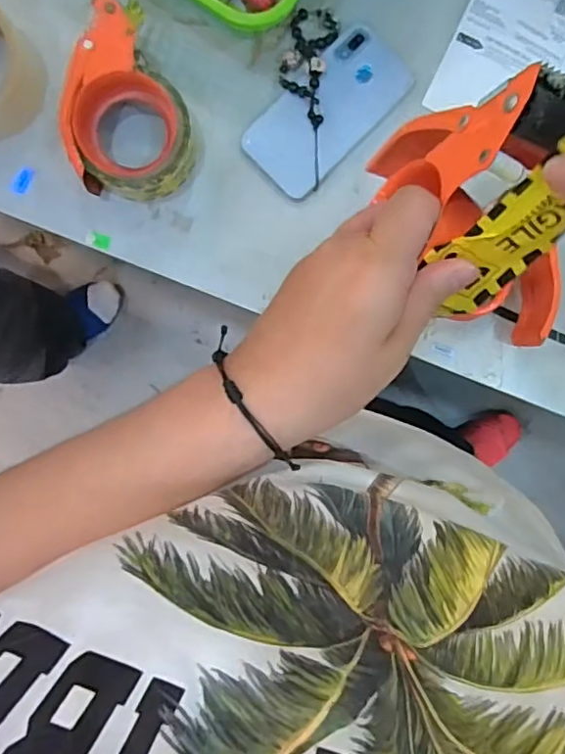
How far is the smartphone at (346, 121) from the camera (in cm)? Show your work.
Opposite edges: (389, 47), (265, 175)
Physical size parallel to the image plane: about 15.7 cm
Apparent size = sqrt((389 - 265)^2 + (175 - 47)^2) = 178 px
Focal length: about 590 px
Distance from the camera = focal length * physical size / apparent size = 590 * 15.7 / 178 = 52.0 cm
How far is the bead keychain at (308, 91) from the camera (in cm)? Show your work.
Opposite edges: (333, 15), (312, 191)
Physical size parallel to the image plane: about 15.3 cm
Apparent size = sqrt((333 - 312)^2 + (191 - 15)^2) = 177 px
Distance from the camera = focal length * physical size / apparent size = 590 * 15.3 / 177 = 51.0 cm
